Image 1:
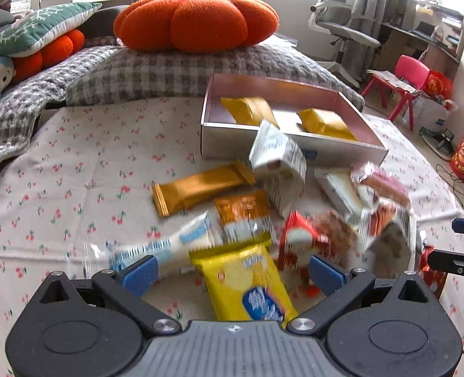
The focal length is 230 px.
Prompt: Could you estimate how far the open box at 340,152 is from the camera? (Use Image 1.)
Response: 270 millimeters

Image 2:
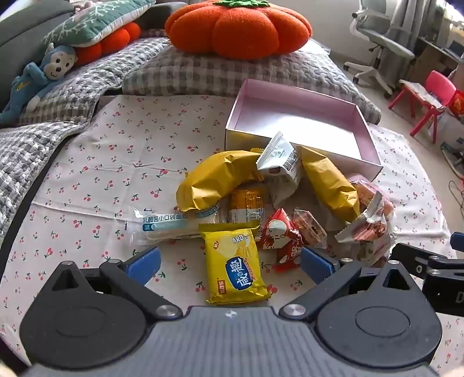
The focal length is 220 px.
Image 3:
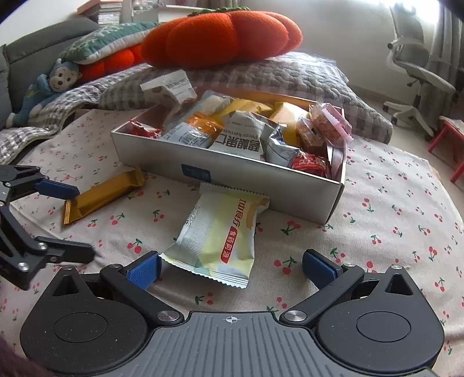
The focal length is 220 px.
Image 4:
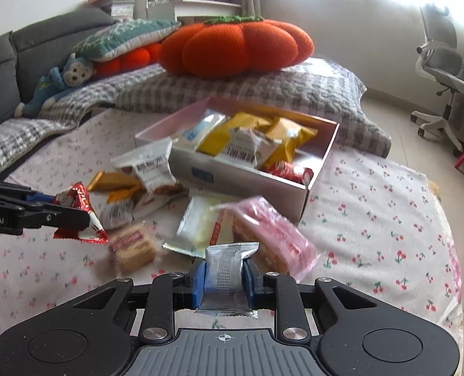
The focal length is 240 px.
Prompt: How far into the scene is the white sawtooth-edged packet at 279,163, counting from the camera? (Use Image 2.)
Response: 248 millimeters

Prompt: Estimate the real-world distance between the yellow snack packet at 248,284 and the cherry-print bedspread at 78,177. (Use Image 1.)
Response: 240 millimeters

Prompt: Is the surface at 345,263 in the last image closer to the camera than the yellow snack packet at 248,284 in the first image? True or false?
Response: false

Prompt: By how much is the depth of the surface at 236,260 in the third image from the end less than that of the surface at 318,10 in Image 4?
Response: 1357 millimeters

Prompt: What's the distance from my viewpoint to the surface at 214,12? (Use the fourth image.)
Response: 1482 millimeters

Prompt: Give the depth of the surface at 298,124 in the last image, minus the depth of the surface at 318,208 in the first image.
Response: 145 millimeters

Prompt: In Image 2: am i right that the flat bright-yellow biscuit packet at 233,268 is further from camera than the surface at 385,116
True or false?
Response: false

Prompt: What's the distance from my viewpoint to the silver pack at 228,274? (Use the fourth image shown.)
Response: 116 millimeters

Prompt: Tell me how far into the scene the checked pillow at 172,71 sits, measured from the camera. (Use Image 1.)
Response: 385 millimeters

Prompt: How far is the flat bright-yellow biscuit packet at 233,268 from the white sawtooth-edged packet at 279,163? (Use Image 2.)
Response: 130 millimeters

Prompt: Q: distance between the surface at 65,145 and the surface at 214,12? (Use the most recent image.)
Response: 1653 millimeters

